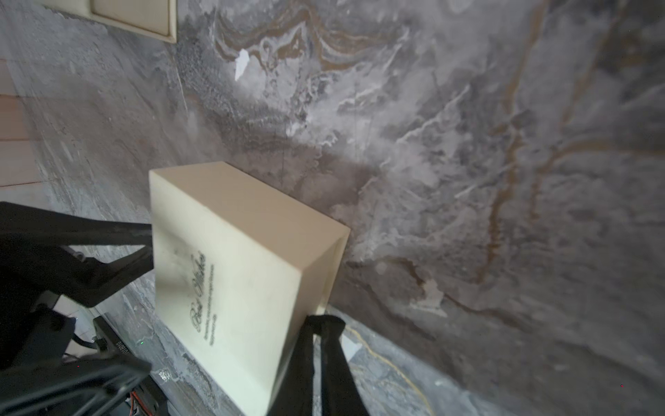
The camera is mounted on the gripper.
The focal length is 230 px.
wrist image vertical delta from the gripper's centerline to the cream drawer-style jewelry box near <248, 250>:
Up by 1.7 in
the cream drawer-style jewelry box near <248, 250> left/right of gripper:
Left
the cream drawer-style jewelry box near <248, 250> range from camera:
2.9 in
